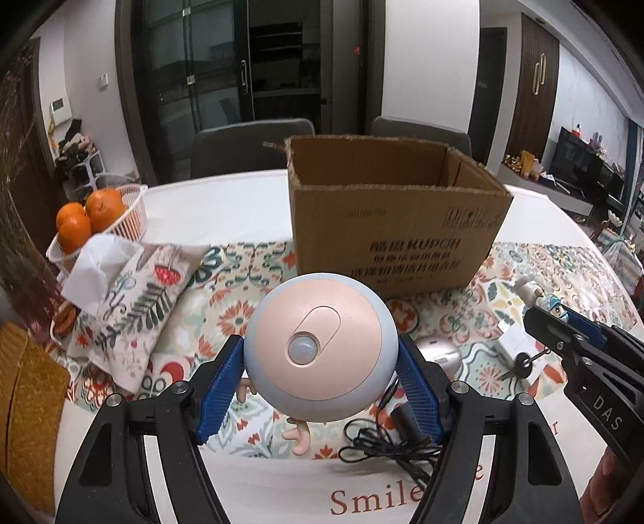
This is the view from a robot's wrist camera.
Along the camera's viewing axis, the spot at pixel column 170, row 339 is 24.4 centimetres out.
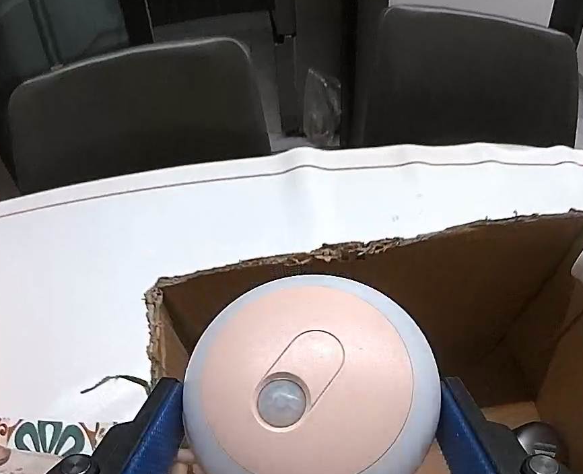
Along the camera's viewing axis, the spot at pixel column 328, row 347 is 9.4 centimetres out.
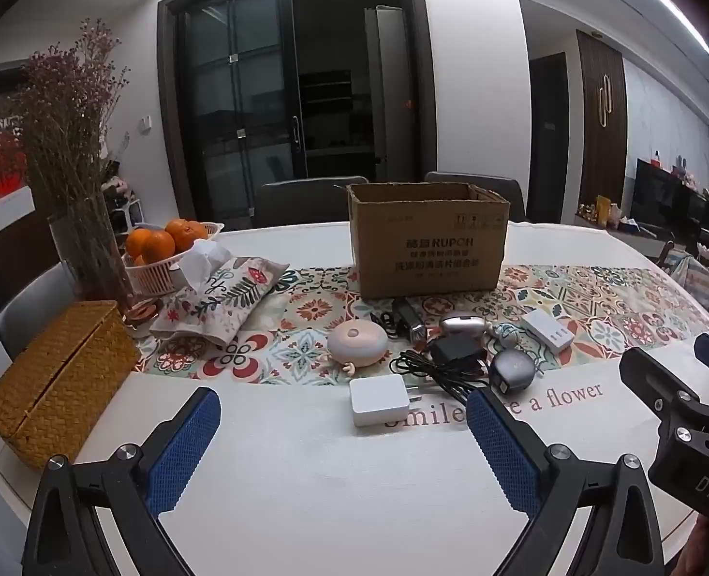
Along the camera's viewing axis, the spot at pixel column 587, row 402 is 24.6 centimetres out.
